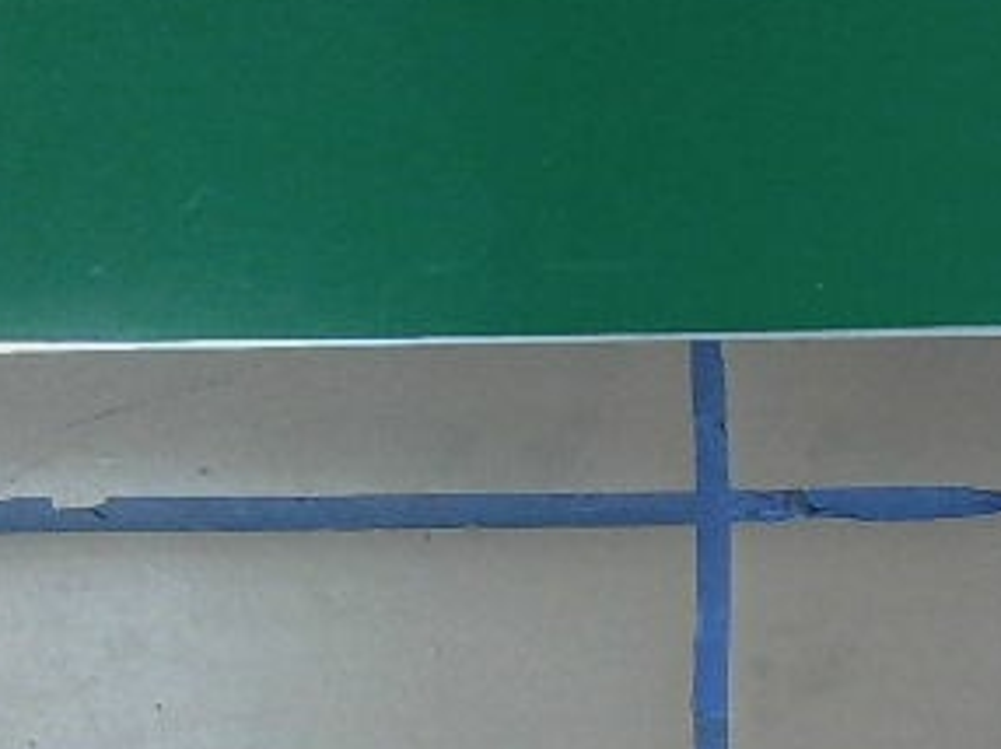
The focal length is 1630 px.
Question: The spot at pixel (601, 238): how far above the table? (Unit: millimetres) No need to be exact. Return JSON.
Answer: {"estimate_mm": 72}

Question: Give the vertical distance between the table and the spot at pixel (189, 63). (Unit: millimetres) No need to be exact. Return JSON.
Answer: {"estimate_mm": 70}

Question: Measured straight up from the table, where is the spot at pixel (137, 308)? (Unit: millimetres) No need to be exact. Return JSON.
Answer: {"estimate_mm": 72}

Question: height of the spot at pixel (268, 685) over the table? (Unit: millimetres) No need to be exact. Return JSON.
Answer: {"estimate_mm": 0}

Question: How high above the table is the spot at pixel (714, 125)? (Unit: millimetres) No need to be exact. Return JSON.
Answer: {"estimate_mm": 71}

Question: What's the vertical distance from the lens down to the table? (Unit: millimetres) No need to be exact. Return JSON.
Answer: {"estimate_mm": 474}

